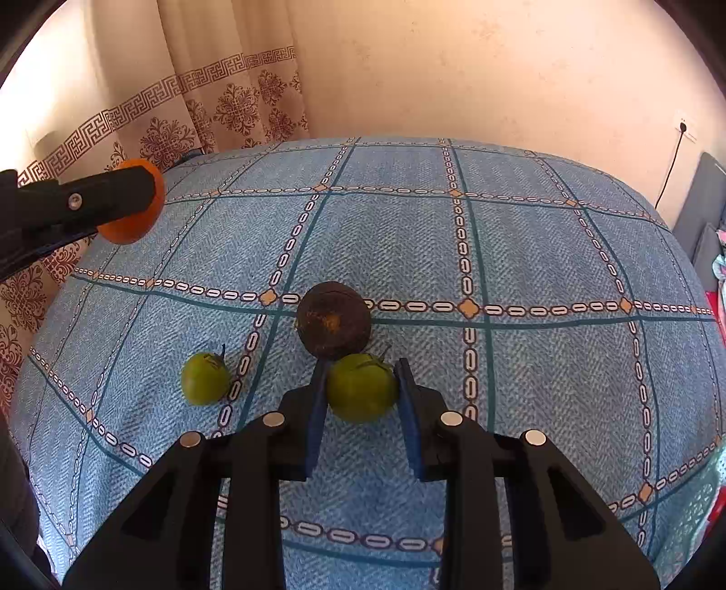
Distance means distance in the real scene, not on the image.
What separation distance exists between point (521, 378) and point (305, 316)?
11.9 centimetres

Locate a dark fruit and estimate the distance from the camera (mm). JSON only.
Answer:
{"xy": [334, 320], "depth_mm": 137}

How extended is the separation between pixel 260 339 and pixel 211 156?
0.401 metres

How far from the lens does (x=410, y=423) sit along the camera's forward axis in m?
0.082

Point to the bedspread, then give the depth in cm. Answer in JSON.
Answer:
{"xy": [545, 272], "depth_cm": 16.4}

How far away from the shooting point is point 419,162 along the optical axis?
27.9 centimetres

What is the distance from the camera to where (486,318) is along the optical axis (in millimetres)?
151

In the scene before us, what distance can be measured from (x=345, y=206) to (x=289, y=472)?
0.206 metres

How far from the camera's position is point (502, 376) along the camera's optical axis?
0.128m

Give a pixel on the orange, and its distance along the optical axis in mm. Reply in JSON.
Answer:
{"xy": [132, 229], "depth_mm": 84}

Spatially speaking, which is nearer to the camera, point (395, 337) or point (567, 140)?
point (395, 337)

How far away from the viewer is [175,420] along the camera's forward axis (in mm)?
129

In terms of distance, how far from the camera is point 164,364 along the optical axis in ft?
0.495

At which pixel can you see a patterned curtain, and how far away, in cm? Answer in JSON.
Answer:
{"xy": [204, 118], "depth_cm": 46.5}

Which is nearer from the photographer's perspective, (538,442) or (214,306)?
(538,442)

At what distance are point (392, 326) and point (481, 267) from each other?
73 mm

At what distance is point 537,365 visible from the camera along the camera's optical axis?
127 mm

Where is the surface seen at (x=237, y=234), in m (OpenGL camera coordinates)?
(-0.106, 0.054, -0.221)

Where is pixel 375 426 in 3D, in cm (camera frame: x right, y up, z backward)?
(0.7, -6.2, -12.4)

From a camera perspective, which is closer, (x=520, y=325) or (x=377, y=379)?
(x=377, y=379)

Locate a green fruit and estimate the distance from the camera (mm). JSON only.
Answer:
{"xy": [362, 393], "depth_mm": 103}

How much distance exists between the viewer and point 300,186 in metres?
0.261
